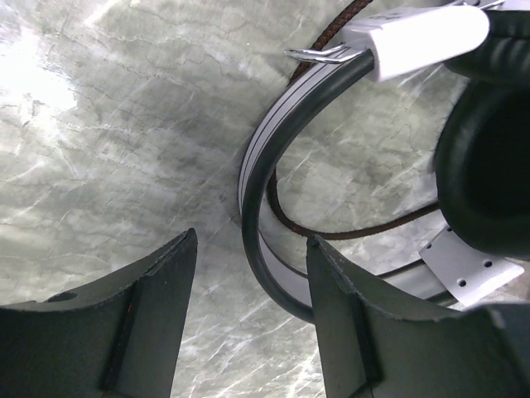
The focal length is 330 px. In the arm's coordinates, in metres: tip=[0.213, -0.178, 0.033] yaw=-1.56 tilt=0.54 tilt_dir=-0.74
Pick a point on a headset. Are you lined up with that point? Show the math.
Headset: at (481, 163)
Going straight down, the gripper lands at: (250, 239)
Offset right in the picture ≈ 0.130 m
Offset up in the picture ≈ 0.023 m
Picture right, in the arm's axes = (cos(yaw), sin(yaw)) = (cos(-1.56), sin(-1.56)) = (0.011, -1.000)
Picture up, in the arm's axes = (-sin(yaw), cos(yaw)) = (1.000, 0.011)
Move = offset right · picture right + offset up · picture up = 0.130 · (0.011, -1.000) + 0.023 · (1.000, 0.011) = (0.024, -0.130) m
New position = tip + move = (0.213, -0.178) + (0.024, -0.130) = (0.237, -0.308) m
Length of the move = √(0.024² + (-0.130)²) = 0.132 m
Lined up (within 0.02 m)? 0.132 ≥ 0.02, so no
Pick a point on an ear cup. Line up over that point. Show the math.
Ear cup: at (501, 60)
Going straight down, the gripper lands at: (250, 239)
Offset right in the picture ≈ 0.081 m
Offset up in the picture ≈ 0.077 m
Picture right, in the arm's axes = (cos(yaw), sin(yaw)) = (cos(-1.56), sin(-1.56)) = (0.011, -1.000)
Picture up, in the arm's axes = (-sin(yaw), cos(yaw)) = (1.000, 0.011)
Move = offset right · picture right + offset up · picture up = 0.081 · (0.011, -1.000) + 0.077 · (1.000, 0.011) = (0.078, -0.080) m
New position = tip + move = (0.213, -0.178) + (0.078, -0.080) = (0.291, -0.258) m
Length of the move = √(0.078² + (-0.080)²) = 0.112 m
Lined up to begin with (within 0.02 m)? 0.112 ≥ 0.02, so no
